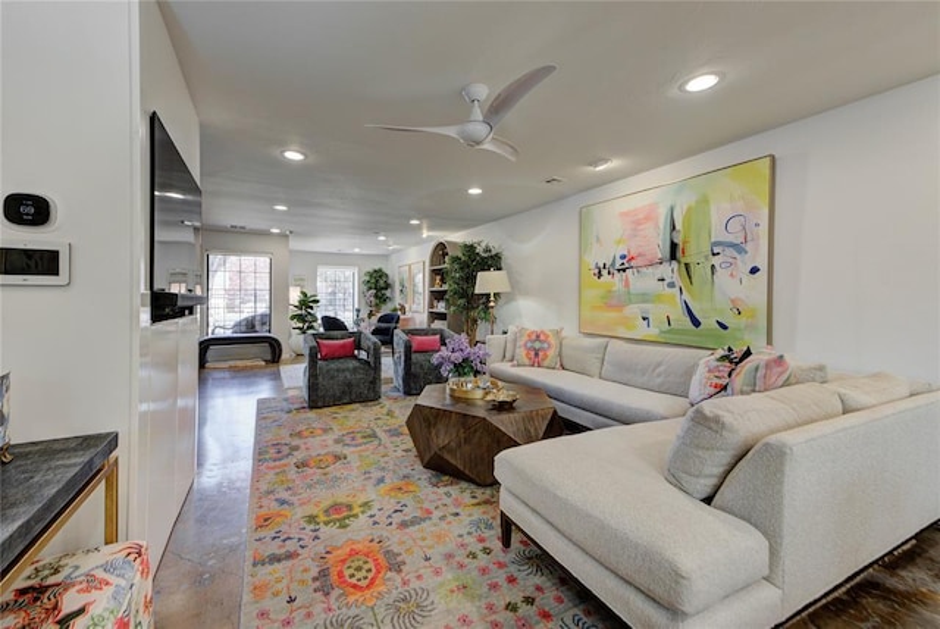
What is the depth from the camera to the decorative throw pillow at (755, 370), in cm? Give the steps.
Opposite edges: (730, 378), (791, 366)
Physical size parallel to the image plane ≈ 36.3 cm
Apparent size = √((791 - 730)² + (378 - 366)²) = 62 px
Focal length ≈ 390 px
Depth = focal length × physical size / apparent size = 390 × 36.3 / 62 = 228.3 cm
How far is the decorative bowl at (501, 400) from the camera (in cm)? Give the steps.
Opposite edges: (484, 399), (517, 399)
Physical size parallel to the image plane ≈ 23.3 cm
Apparent size = 517 - 484 = 33 px
Depth = focal length × physical size / apparent size = 390 × 23.3 / 33 = 275.4 cm
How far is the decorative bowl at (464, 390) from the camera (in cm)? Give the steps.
Opposite edges: (447, 387), (486, 389)
Physical size parallel to the image plane ≈ 29.3 cm
Apparent size = √((486 - 447)² + (389 - 387)²) = 39 px
Depth = focal length × physical size / apparent size = 390 × 29.3 / 39 = 293.0 cm
